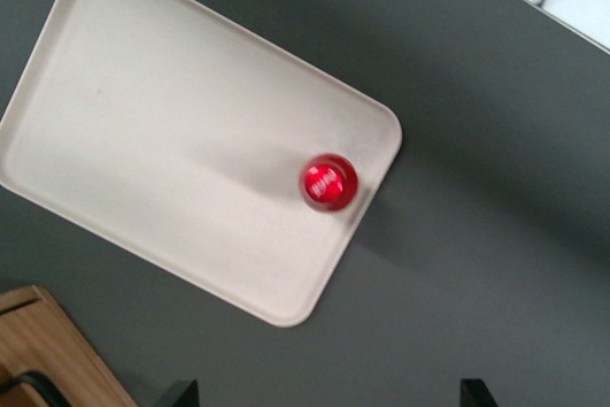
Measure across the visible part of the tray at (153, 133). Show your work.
True span ≈ 38.7 cm
Edge pixels: (29, 57), (358, 225)
Span in pixels = √((358 - 29)² + (225 - 57)²) = 369 px
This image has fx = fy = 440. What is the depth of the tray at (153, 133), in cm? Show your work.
Depth = focal length · true span / span in pixels = 440 · 38.7 / 369 = 46.1 cm
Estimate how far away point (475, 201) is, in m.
0.497
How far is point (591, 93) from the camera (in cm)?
48.8
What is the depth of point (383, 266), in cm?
50.1
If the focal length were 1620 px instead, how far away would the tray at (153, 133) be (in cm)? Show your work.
Depth = focal length · true span / span in pixels = 1620 · 38.7 / 369 = 169.9 cm
